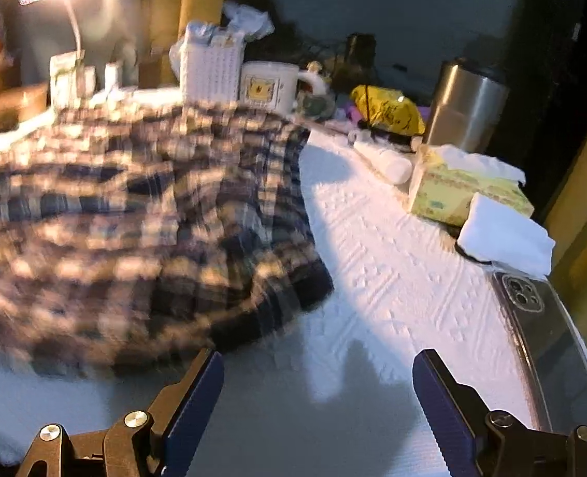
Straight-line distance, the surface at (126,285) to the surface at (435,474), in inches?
7.8 in
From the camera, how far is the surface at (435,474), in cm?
11.4 cm
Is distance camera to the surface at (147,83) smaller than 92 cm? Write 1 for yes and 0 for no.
1
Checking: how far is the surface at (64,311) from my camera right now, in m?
0.146 m
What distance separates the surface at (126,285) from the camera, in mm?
168 mm
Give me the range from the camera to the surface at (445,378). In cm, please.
8.3 cm
